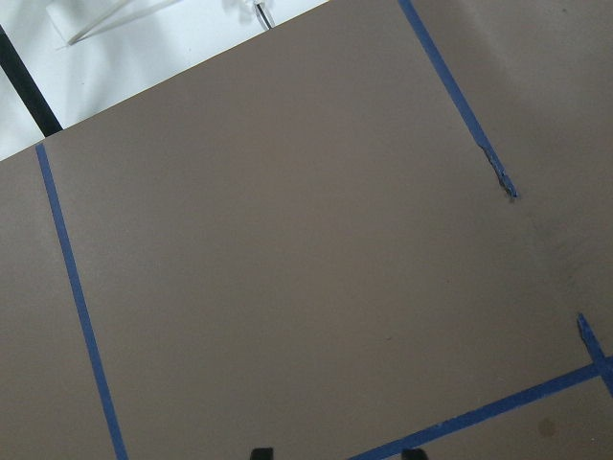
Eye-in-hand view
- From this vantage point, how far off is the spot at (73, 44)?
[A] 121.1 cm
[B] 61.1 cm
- B
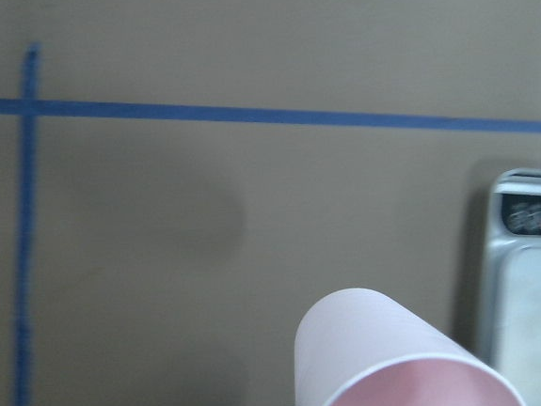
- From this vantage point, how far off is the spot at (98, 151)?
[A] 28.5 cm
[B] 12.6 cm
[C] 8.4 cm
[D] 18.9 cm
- A
